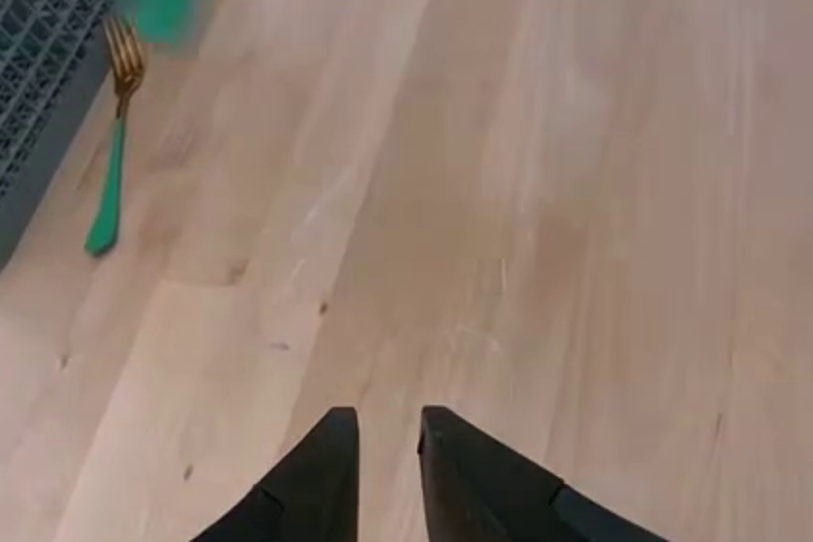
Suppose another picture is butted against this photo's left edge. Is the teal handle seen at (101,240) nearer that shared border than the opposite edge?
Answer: yes
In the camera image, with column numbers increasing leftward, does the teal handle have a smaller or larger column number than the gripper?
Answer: larger
